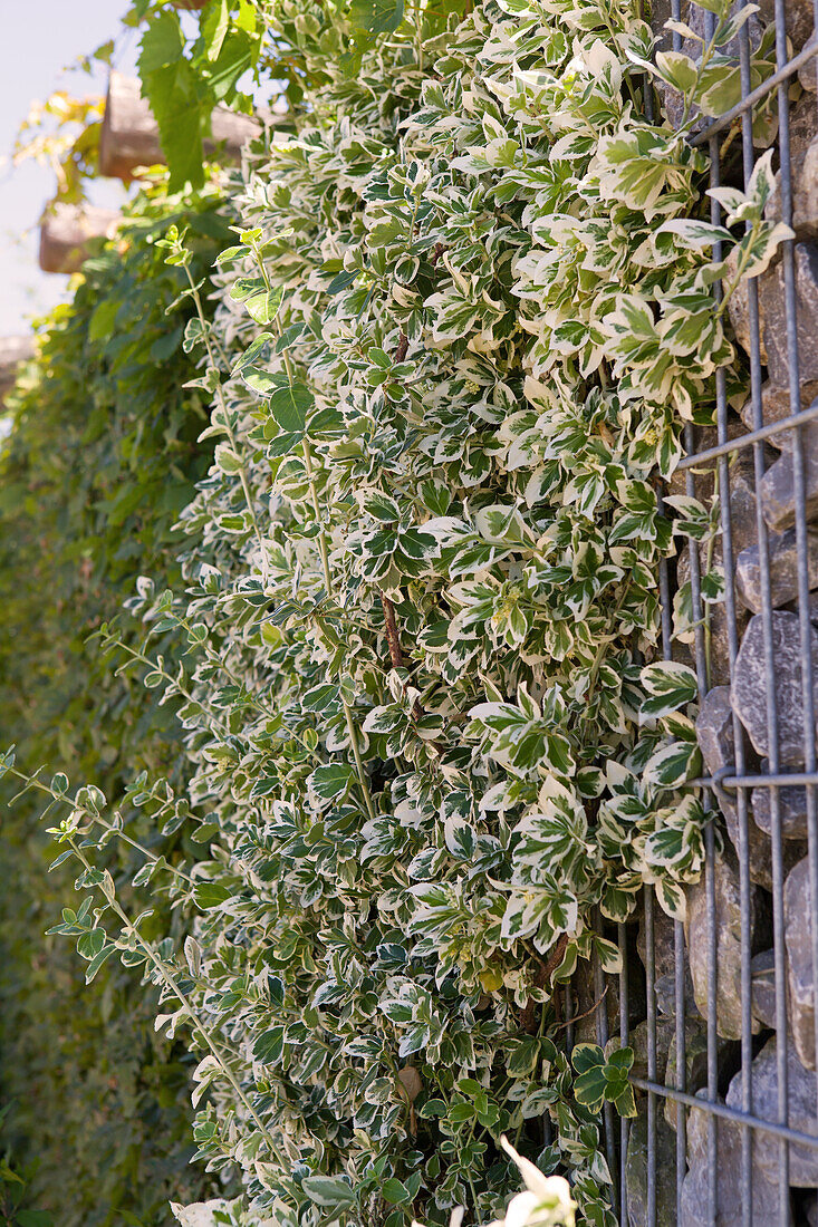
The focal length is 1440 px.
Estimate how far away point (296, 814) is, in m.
1.09
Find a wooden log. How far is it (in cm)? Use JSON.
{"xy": [144, 136], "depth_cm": 200.7}
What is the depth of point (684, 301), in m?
0.86
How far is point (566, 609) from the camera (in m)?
0.94
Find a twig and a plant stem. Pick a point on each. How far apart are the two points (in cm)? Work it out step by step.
Twig: at (544, 981), depth ~ 100.6 cm
Plant stem: at (185, 1007), depth ~ 109.2 cm
Difference across the image ~ 26.6 cm
Depth difference = 109.2 - 100.6 = 8.6 cm
Straight-line distance = sqrt(difference across the image**2 + depth difference**2) = sqrt(26.6**2 + 8.6**2) = 28.0 cm
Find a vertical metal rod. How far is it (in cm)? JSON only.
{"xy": [735, 722], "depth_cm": 85.4}
